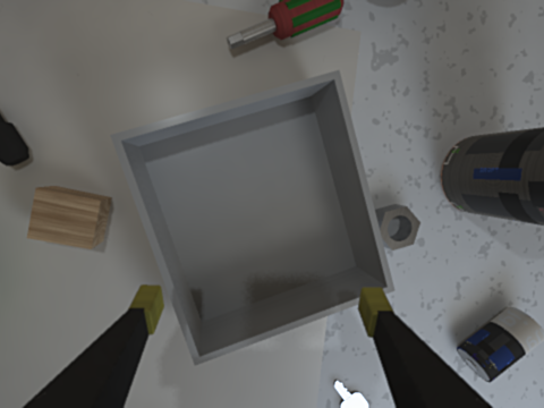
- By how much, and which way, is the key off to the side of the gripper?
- right 78 mm
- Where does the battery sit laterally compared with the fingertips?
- right 200 mm
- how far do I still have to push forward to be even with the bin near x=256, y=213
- 113 mm
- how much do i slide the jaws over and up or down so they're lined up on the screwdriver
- right 18 mm / up 116 mm
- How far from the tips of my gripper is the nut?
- 174 mm
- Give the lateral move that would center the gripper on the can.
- right 164 mm
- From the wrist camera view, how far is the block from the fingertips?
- 146 mm
